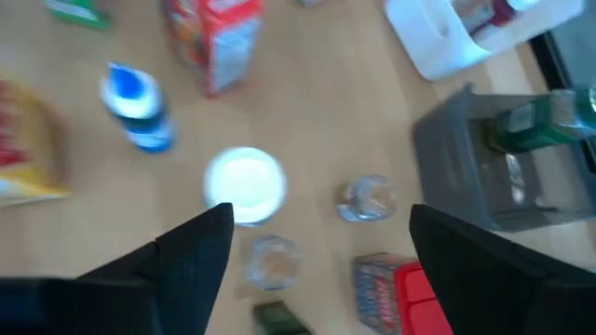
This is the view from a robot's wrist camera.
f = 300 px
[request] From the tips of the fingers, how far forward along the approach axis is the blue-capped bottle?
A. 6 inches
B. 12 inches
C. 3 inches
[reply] C.
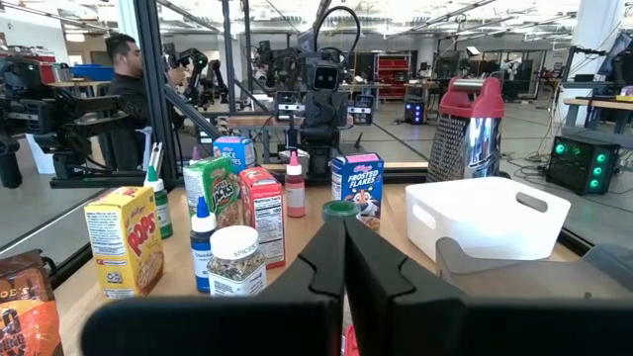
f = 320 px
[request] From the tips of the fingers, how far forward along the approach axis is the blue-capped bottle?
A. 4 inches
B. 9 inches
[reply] B.
